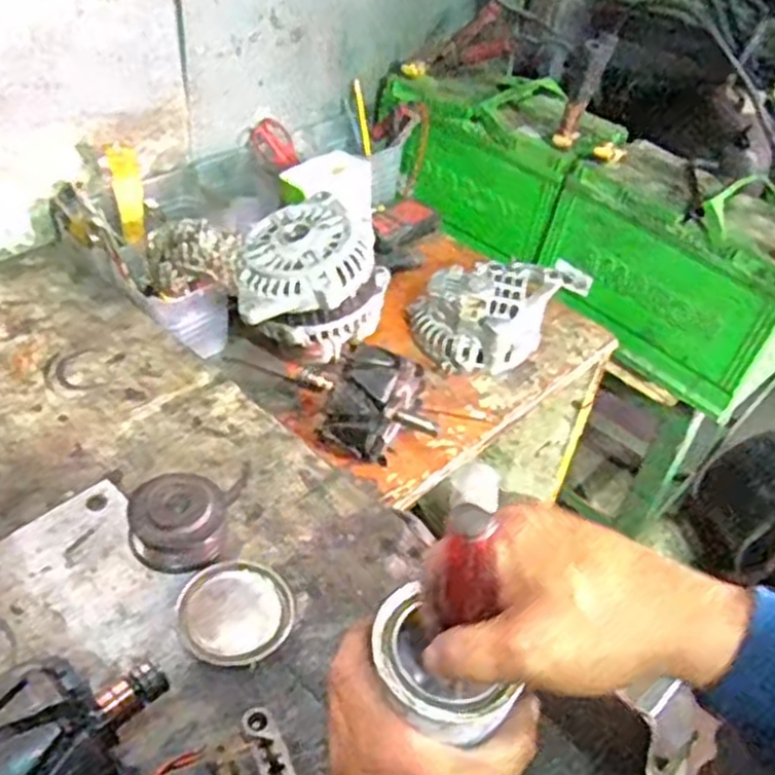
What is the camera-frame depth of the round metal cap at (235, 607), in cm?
55.2
